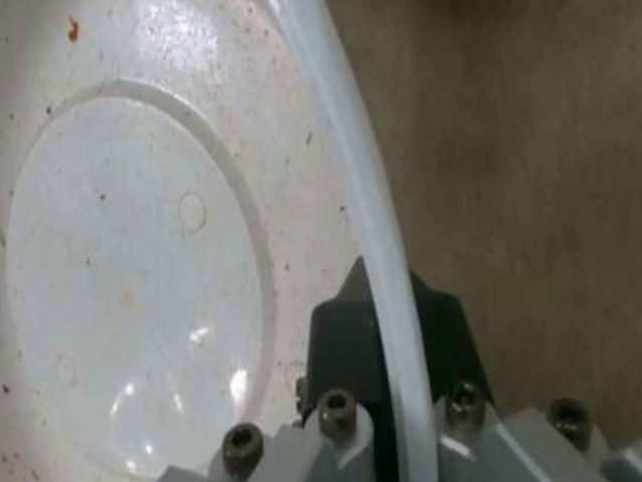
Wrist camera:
z offset point (406, 24) from the container at (108, 264) (cm) ... 59.7
camera depth of point (558, 380) (cm) ... 75.1
distance from camera to point (216, 195) (cm) ... 16.6
distance camera to point (623, 259) (cm) ... 68.2
